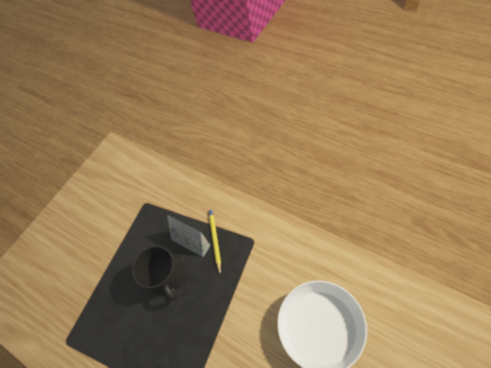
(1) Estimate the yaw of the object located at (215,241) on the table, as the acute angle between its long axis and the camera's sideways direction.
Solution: 79 degrees
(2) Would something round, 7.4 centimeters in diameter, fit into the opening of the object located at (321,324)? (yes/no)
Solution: yes
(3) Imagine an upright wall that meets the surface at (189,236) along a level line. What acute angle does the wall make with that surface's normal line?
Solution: 70 degrees
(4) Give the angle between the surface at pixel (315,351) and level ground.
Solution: 0 degrees
